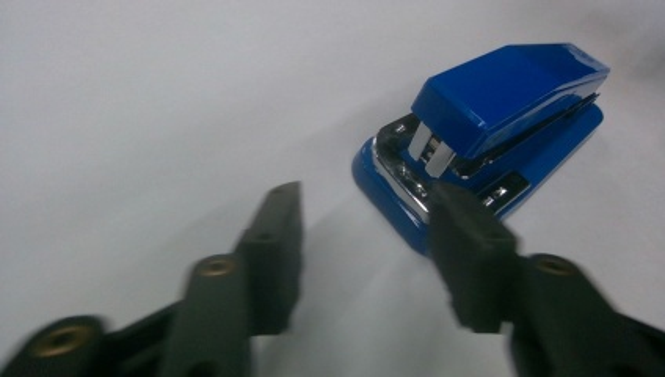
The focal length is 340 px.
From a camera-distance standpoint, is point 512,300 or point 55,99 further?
point 55,99

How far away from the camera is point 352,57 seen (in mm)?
184

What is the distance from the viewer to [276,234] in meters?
0.072

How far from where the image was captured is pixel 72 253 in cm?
10.9

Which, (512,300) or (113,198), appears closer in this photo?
(512,300)

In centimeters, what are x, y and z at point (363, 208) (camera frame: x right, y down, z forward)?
(1.2, 0.8, 13.3)

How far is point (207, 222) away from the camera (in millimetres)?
121

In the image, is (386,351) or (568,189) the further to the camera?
(568,189)

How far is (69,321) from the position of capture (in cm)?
5.6

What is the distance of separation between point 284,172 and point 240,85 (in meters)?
0.053

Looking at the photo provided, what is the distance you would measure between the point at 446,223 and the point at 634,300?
105mm

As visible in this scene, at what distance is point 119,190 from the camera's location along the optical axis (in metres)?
0.123

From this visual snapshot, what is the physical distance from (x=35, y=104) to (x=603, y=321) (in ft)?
0.632

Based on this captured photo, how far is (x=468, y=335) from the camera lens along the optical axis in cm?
11.3

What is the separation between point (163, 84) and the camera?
15.4 cm

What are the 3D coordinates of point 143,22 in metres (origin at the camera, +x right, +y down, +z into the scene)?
(-0.098, -0.086, 0.175)

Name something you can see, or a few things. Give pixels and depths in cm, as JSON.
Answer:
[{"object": "stapler", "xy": [486, 134], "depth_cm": 9.3}]

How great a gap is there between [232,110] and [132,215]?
6.1cm
